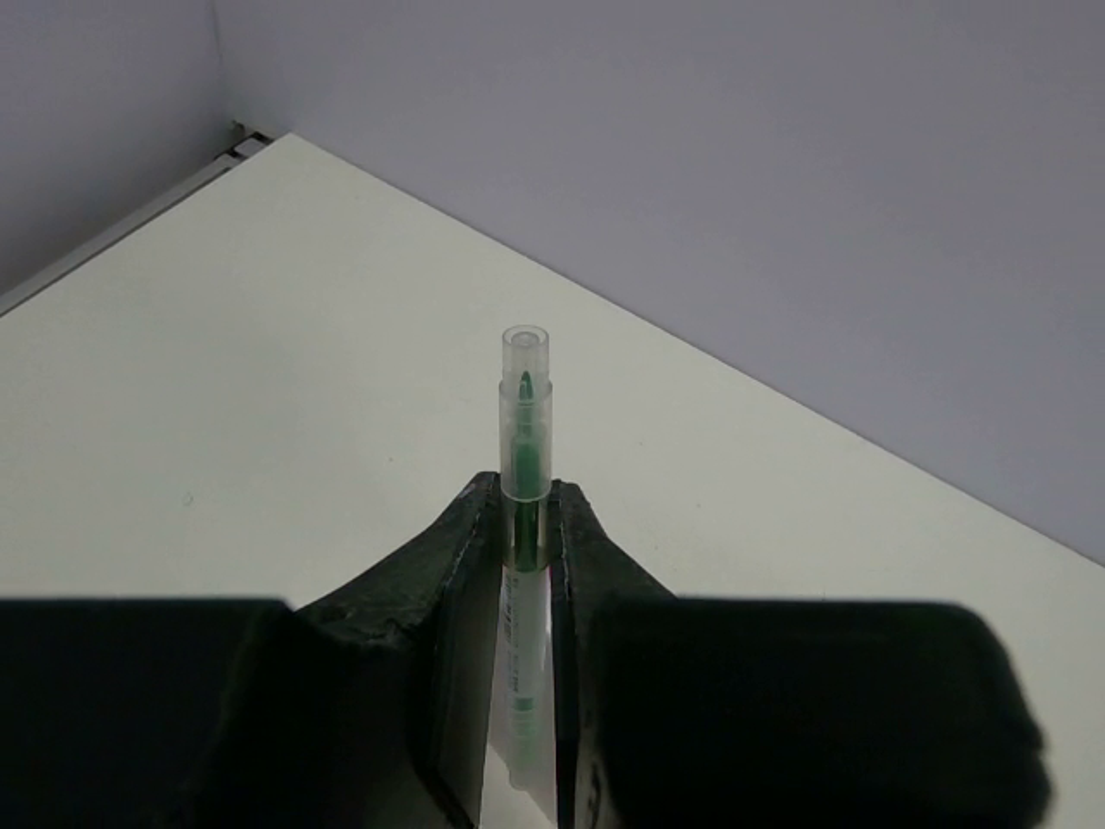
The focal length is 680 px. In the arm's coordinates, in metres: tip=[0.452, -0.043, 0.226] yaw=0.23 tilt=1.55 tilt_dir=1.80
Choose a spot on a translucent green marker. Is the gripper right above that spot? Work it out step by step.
Translucent green marker: pixel (520, 565)
Going straight down, the gripper lands at: (402, 729)
Gap right in the picture: about -0.001 m
Gap up in the picture: about -0.018 m (as if seen from straight overhead; perspective puts the point's pixel above the landing spot)
Picture right, in the arm's axes = (cos(yaw), sin(yaw)) = (cos(0.23), sin(0.23)) = (0.974, 0.228)
Picture up, in the arm's axes = (-sin(yaw), cos(yaw)) = (-0.228, 0.974)
Move = gap right * picture right + gap up * picture up = -0.001 * (0.974, 0.228) + (-0.018) * (-0.228, 0.974) = (0.003, -0.018) m
Target = tip + move = (0.452, -0.043) + (0.003, -0.018) = (0.455, -0.061) m
Length of the move = sqrt(0.003^2 + (-0.018)^2) = 0.018 m
Lined up (within 0.02 m)? 0.018 < 0.02, so yes
